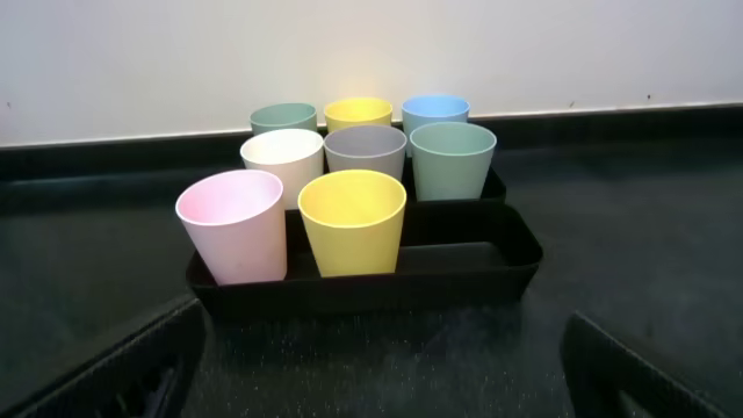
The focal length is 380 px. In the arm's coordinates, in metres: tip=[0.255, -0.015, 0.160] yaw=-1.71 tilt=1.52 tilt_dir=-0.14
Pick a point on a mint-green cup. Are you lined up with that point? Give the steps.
Mint-green cup: pixel (453, 144)
Where the gripper would land, going straight down: below the picture
Offset right in the picture: about 0.066 m
Offset up in the picture: about 0.287 m
Picture right, in the arm's axes = (cos(yaw), sin(yaw)) = (cos(-1.71), sin(-1.71)) = (-0.139, -0.990)
Picture up, in the arm's axes = (-sin(yaw), cos(yaw)) = (0.990, -0.139)
Move = offset right * picture right + offset up * picture up = 0.066 * (-0.139, -0.990) + 0.287 * (0.990, -0.139) = (0.275, -0.105) m
Goal = tip + move = (0.255, -0.015) + (0.275, -0.105) = (0.530, -0.120) m
Distance to move = sqrt(0.275^2 + (-0.105)^2) = 0.294 m
Lined up (within 0.02 m)? 0.294 >= 0.02, so no
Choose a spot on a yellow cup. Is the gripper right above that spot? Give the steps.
Yellow cup: pixel (352, 199)
Where the gripper would land, going straight down: below the picture
Offset right in the picture: about -0.024 m
Offset up in the picture: about 0.196 m
Picture right, in the arm's axes = (cos(yaw), sin(yaw)) = (cos(-1.71), sin(-1.71)) = (-0.139, -0.990)
Picture up, in the arm's axes = (-sin(yaw), cos(yaw)) = (0.990, -0.139)
Move = offset right * picture right + offset up * picture up = -0.024 * (-0.139, -0.990) + 0.196 * (0.990, -0.139) = (0.197, -0.003) m
Goal = tip + move = (0.255, -0.015) + (0.197, -0.003) = (0.452, -0.018) m
Distance to move = sqrt(0.197^2 + (-0.003)^2) = 0.197 m
Lined up (within 0.02 m)? 0.197 >= 0.02, so no
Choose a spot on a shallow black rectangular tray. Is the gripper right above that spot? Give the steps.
Shallow black rectangular tray: pixel (470, 250)
Where the gripper would land, going straight down: below the picture
Offset right in the picture: about 0.078 m
Offset up in the picture: about 0.220 m
Picture right, in the arm's axes = (cos(yaw), sin(yaw)) = (cos(-1.71), sin(-1.71)) = (-0.139, -0.990)
Picture up, in the arm's axes = (-sin(yaw), cos(yaw)) = (0.990, -0.139)
Move = offset right * picture right + offset up * picture up = 0.078 * (-0.139, -0.990) + 0.220 * (0.990, -0.139) = (0.207, -0.108) m
Goal = tip + move = (0.255, -0.015) + (0.207, -0.108) = (0.462, -0.123) m
Distance to move = sqrt(0.207^2 + (-0.108)^2) = 0.233 m
Lined up (within 0.02 m)? 0.233 >= 0.02, so no
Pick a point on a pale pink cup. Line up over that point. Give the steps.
Pale pink cup: pixel (230, 204)
Where the gripper would land, going straight down: below the picture
Offset right in the picture: about -0.124 m
Offset up in the picture: about 0.193 m
Picture right, in the arm's axes = (cos(yaw), sin(yaw)) = (cos(-1.71), sin(-1.71)) = (-0.139, -0.990)
Picture up, in the arm's axes = (-sin(yaw), cos(yaw)) = (0.990, -0.139)
Move = offset right * picture right + offset up * picture up = -0.124 * (-0.139, -0.990) + 0.193 * (0.990, -0.139) = (0.208, 0.096) m
Goal = tip + move = (0.255, -0.015) + (0.208, 0.096) = (0.463, 0.081) m
Distance to move = sqrt(0.208^2 + 0.096^2) = 0.229 m
Lined up before moving (within 0.02 m)? 0.229 >= 0.02, so no
